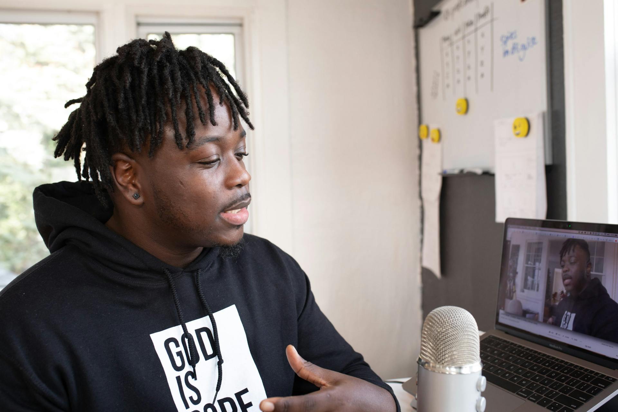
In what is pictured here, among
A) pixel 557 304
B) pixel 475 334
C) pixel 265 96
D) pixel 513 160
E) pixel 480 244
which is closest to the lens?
pixel 475 334

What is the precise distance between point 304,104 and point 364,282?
0.94 meters

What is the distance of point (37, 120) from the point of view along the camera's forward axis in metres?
2.21

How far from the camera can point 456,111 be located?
195cm

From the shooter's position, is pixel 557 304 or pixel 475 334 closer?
pixel 475 334

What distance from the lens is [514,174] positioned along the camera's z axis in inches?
60.5

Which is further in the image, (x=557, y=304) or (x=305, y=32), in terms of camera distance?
(x=305, y=32)

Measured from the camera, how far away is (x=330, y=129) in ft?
7.75

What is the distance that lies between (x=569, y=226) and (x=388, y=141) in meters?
1.50

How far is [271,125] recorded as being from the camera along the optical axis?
2295 mm

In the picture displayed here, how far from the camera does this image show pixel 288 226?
233 centimetres

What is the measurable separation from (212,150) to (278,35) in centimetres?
151

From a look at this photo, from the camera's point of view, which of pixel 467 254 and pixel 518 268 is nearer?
pixel 518 268

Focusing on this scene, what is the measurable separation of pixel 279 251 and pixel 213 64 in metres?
0.48

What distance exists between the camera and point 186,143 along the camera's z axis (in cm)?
92

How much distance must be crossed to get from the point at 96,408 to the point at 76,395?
0.14 ft

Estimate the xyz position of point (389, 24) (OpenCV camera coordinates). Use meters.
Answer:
(0.41, -0.91, 2.39)

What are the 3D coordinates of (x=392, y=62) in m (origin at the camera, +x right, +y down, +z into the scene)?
(0.42, -0.72, 2.40)

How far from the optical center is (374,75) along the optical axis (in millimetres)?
2396

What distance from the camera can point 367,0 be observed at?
2369mm

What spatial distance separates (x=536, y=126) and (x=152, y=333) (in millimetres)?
1210

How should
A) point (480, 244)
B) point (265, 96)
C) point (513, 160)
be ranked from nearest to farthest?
point (513, 160) → point (480, 244) → point (265, 96)

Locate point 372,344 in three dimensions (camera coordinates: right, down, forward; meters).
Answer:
(0.33, 0.71, 2.45)
